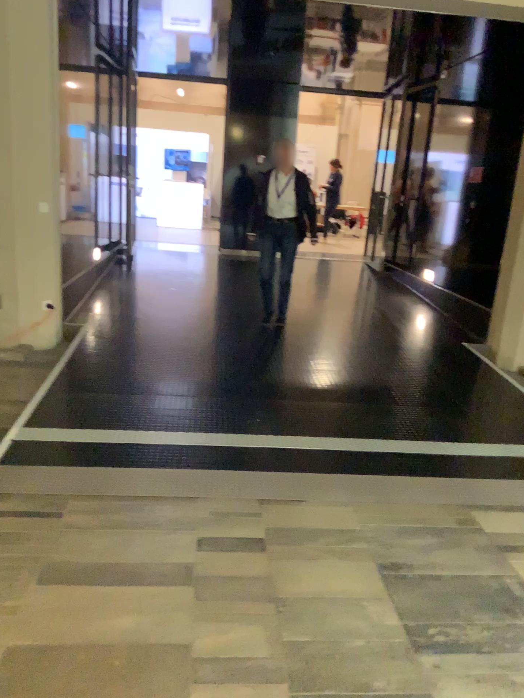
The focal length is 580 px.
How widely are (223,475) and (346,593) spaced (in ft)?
3.38

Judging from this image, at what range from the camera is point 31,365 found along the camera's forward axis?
4565 mm

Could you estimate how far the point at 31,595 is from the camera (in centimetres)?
212

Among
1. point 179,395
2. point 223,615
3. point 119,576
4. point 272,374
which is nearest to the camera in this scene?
point 223,615

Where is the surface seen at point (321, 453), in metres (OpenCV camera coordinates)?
(0.35, 0.61, 3.36)

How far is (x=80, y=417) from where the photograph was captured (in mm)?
3536

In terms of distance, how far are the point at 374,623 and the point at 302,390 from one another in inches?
88.8

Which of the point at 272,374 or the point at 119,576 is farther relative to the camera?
the point at 272,374

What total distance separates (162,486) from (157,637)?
3.34ft

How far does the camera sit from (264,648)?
1.95 m

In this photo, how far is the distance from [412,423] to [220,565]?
1.90m

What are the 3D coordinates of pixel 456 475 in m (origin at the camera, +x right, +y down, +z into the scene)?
(1.09, 0.71, 3.25)

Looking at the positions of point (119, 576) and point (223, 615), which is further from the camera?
point (119, 576)

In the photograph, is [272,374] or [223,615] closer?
[223,615]

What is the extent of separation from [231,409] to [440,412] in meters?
1.45

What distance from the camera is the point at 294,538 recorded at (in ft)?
8.50

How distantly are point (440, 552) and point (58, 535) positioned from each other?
5.47ft

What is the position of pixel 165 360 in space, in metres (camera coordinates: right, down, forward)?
(-0.77, 0.09, 4.61)

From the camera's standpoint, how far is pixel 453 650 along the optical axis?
2012mm

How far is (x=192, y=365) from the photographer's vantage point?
4.54 m

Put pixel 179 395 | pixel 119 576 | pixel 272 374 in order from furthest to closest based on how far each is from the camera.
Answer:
pixel 272 374 > pixel 179 395 > pixel 119 576

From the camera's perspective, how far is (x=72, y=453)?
3159 millimetres

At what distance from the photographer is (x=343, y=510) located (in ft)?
9.33
